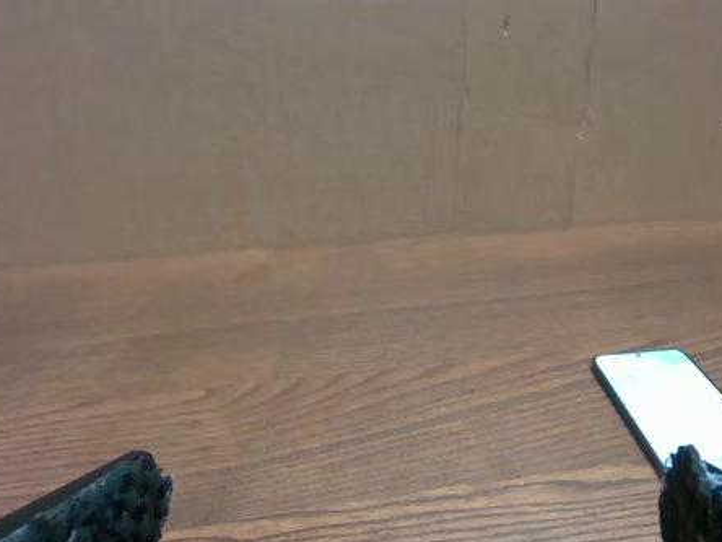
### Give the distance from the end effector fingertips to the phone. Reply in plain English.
The distance from the fingertips to the phone is 12.3 inches.

